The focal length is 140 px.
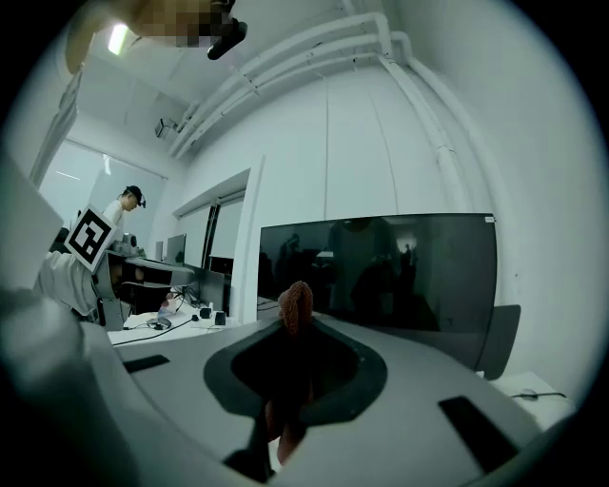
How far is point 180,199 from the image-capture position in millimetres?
1848

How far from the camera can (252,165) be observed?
3.093ft

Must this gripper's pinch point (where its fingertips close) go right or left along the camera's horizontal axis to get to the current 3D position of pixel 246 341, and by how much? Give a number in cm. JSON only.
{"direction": "left", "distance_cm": 2.2}

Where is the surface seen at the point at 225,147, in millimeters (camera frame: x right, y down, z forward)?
(-901, -1114, 1361)

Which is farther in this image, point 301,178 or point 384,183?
point 301,178

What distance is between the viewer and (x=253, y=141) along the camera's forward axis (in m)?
1.076

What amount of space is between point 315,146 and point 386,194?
50.3cm

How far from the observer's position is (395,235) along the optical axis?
25.6 centimetres

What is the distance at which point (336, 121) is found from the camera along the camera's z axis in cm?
70.4

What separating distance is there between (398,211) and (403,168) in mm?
204

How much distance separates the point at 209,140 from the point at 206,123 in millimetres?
568

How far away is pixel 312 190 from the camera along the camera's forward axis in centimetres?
68.8

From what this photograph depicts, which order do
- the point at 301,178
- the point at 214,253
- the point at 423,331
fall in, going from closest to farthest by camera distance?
the point at 423,331 < the point at 301,178 < the point at 214,253

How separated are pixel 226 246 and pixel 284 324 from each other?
132.5cm

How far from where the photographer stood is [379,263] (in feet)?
0.876

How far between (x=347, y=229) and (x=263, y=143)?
111.7 cm

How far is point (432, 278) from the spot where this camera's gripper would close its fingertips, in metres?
0.268

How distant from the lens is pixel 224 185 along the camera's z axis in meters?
1.189

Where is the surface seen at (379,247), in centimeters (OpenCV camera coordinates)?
(15.4, 0.8, 27.1)

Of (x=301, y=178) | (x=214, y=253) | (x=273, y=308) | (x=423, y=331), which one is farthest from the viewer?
(x=214, y=253)

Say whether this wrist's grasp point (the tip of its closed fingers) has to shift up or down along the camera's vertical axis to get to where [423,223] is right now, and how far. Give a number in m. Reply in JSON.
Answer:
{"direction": "up", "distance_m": 0.093}

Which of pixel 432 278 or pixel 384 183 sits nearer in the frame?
pixel 432 278

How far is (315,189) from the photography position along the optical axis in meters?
0.681

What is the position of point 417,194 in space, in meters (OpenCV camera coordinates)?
(0.448, -0.194, 0.460)

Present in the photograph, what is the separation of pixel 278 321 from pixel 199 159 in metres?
2.760

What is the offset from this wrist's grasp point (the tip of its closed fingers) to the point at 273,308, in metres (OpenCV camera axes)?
(-0.080, 0.138, 0.293)

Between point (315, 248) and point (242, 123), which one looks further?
point (242, 123)
